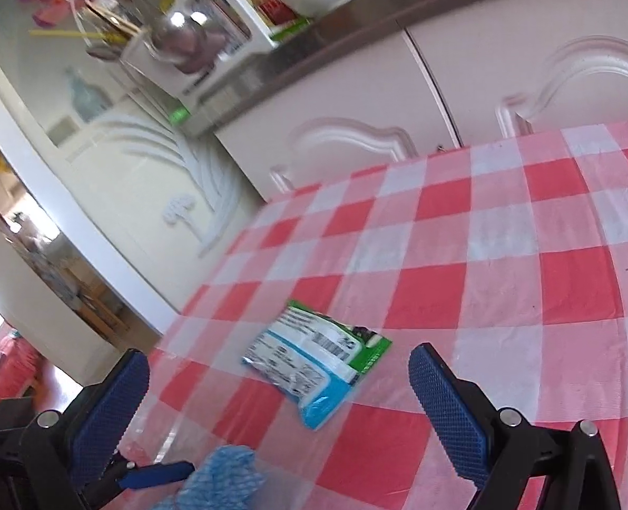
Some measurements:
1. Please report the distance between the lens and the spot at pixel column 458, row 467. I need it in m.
0.070 metres
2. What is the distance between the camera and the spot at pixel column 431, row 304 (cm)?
21.1 centimetres
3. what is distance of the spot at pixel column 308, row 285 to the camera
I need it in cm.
30.8 centimetres
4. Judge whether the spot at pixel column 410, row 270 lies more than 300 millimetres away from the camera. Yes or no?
No
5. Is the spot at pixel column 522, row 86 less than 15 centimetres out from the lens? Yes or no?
No
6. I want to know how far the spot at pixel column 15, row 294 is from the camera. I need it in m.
1.527 metres
